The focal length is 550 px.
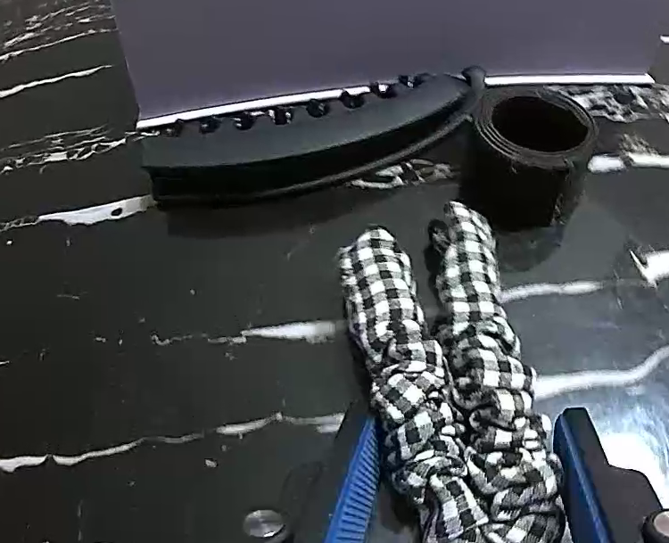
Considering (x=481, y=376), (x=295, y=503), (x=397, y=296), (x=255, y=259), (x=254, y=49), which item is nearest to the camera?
(x=295, y=503)

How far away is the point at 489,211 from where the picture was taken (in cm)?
16.7

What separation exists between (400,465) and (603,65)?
0.19 meters

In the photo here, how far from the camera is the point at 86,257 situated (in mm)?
167

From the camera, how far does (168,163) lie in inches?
6.47

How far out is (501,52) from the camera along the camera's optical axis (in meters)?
0.20

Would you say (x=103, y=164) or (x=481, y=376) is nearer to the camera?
(x=481, y=376)

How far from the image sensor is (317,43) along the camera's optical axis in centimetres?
18.5

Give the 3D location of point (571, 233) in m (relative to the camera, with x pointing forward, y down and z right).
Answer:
(0.162, -0.012, 0.074)

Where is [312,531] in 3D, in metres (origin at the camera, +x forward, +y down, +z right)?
(0.078, 0.040, -0.005)

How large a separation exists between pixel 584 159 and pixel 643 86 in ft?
0.34

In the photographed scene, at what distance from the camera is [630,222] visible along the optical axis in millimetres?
163

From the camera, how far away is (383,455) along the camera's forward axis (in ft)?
0.39

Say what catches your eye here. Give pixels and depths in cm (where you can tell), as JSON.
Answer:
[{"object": "black marble table", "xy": [20, 345], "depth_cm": 15.0}, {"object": "long black hair clip", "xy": [305, 140], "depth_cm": 16.7}, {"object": "black-and-white checked scrunchie", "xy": [448, 381], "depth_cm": 11.4}, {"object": "black band roll", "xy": [534, 153]}]

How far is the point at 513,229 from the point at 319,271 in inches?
2.41

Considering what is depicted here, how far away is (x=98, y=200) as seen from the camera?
7.15 inches

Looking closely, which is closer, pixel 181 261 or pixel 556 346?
pixel 556 346

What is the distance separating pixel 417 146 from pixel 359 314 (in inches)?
2.87
